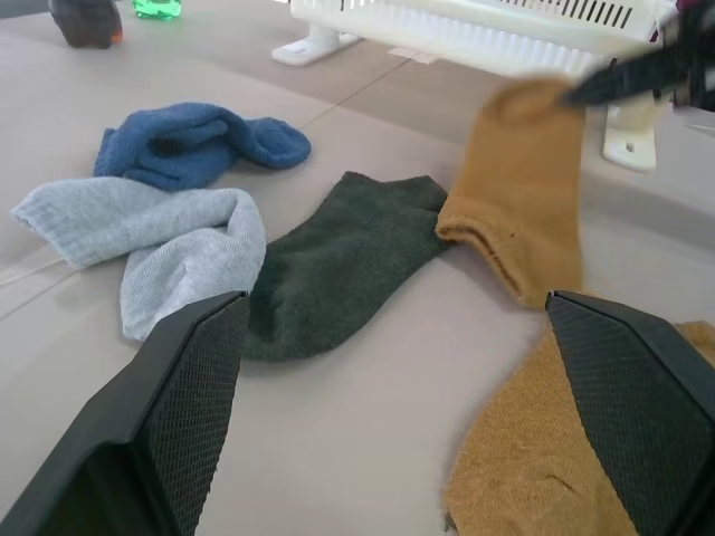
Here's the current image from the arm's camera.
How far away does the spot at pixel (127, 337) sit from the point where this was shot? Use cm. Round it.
21
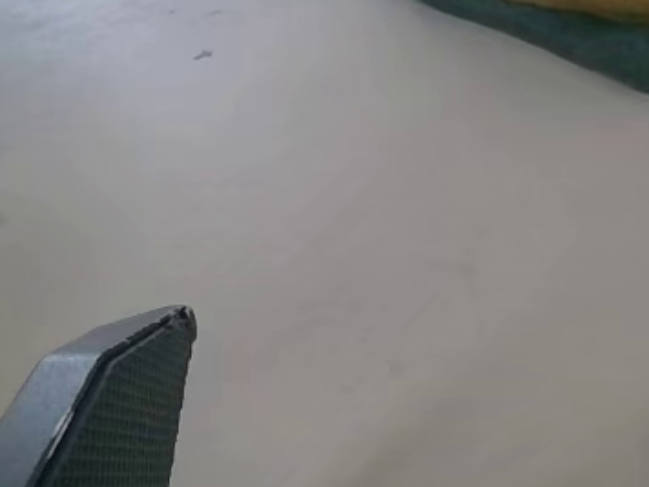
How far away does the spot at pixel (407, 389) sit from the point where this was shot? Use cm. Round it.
17
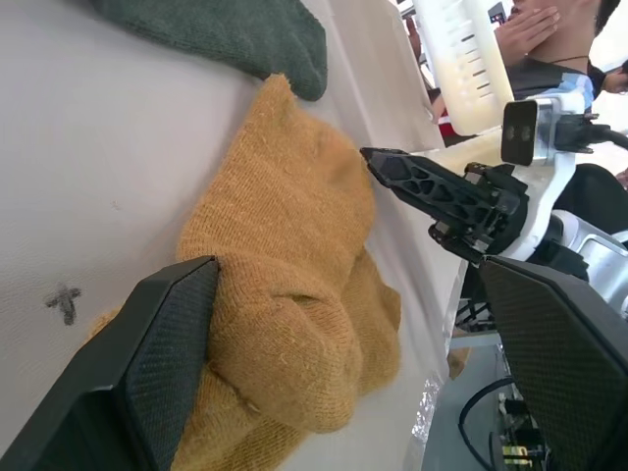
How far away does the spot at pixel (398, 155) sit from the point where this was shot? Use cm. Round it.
24
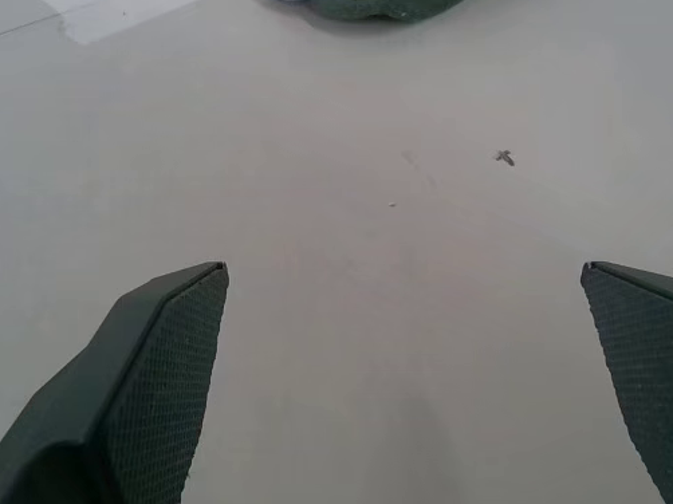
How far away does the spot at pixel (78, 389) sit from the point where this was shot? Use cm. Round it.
6
